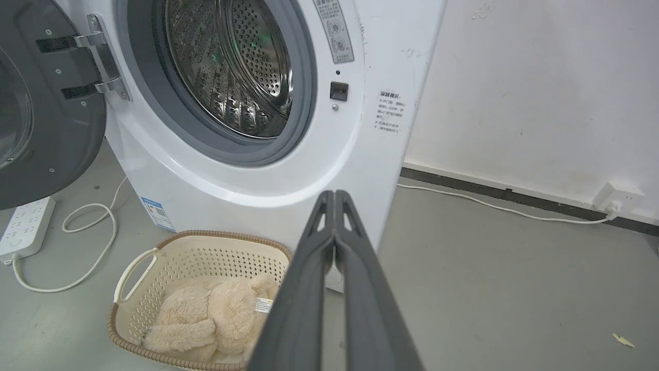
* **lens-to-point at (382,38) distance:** 251 millimetres
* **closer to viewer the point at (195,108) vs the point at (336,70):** The point at (336,70)
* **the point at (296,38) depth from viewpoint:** 295 millimetres
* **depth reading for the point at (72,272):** 622 millimetres
